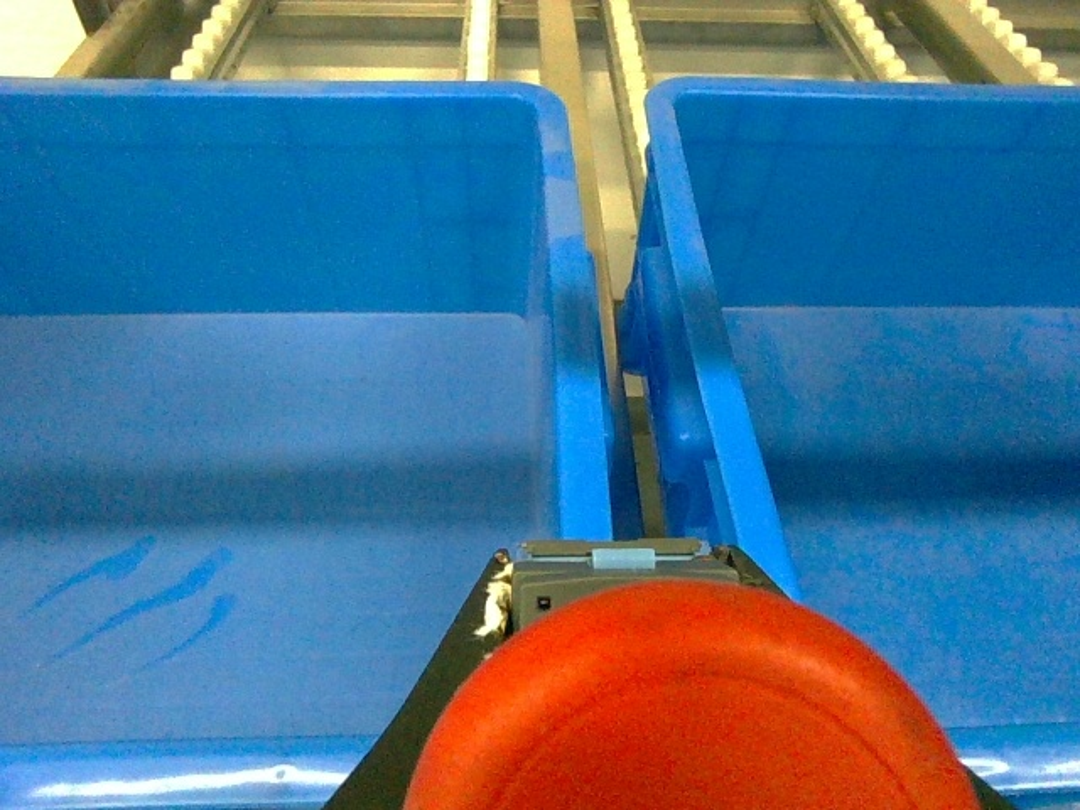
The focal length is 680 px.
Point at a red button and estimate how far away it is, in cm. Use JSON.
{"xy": [692, 711], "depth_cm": 6.3}
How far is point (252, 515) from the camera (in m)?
0.379
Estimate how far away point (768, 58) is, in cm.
90.3
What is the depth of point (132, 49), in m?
0.718
